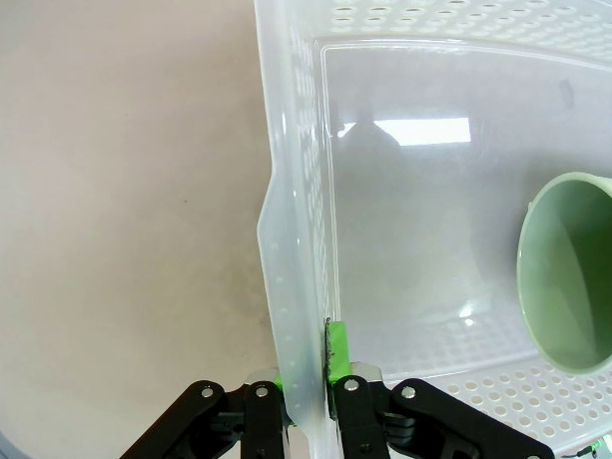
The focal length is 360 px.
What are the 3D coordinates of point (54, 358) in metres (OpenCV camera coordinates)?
(-0.191, 0.097, 0.216)

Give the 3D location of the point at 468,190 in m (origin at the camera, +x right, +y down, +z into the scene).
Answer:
(0.089, -0.022, 0.185)

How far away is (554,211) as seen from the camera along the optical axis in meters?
0.181

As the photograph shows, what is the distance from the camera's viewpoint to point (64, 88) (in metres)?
0.165

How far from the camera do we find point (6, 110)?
165mm

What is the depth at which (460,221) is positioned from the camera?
0.622 ft

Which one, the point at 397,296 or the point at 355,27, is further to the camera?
the point at 397,296

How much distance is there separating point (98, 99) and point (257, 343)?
17.8 cm

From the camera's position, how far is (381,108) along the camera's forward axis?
173mm

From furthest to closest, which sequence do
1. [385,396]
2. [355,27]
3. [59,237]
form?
[59,237] > [355,27] > [385,396]

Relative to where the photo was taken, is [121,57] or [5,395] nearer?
[121,57]

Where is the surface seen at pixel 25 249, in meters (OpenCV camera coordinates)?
(-0.188, 0.013, 0.191)

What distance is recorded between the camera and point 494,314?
208 mm

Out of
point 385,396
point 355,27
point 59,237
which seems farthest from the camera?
point 59,237

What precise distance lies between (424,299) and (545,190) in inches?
3.80

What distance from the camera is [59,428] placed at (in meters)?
0.242

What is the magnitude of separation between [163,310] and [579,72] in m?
0.303

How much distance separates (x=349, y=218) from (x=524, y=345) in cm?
16.3

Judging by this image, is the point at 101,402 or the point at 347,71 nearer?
the point at 347,71

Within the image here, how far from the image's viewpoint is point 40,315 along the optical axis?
8.06 inches

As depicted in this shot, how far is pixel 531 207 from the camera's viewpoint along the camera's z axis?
0.180m

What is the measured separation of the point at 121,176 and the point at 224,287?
0.289 feet

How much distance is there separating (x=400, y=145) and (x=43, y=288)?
242mm
